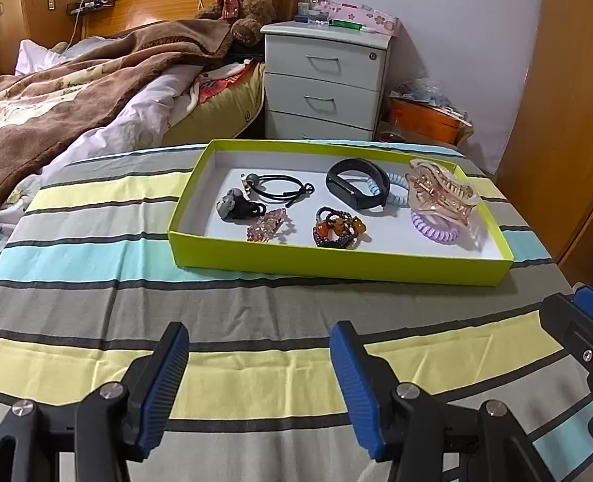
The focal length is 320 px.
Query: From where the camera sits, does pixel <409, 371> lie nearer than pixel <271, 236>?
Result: yes
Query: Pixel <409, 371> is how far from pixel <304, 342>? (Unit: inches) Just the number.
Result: 2.9
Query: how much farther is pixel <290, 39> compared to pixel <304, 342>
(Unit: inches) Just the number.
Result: 25.9
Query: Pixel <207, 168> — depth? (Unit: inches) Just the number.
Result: 11.9
